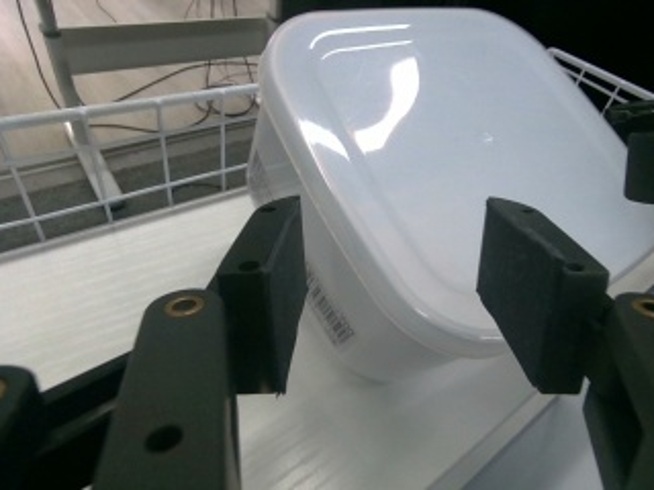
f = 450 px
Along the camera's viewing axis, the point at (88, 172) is 149.1 centimeters out.
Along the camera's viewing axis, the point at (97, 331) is 36.8 centimeters out.
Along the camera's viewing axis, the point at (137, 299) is 39.6 centimeters out.
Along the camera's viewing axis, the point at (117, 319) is 37.9 centimeters out.
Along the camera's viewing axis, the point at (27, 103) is 171.4 centimeters out.
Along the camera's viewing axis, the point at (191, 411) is 5.6 centimeters out.
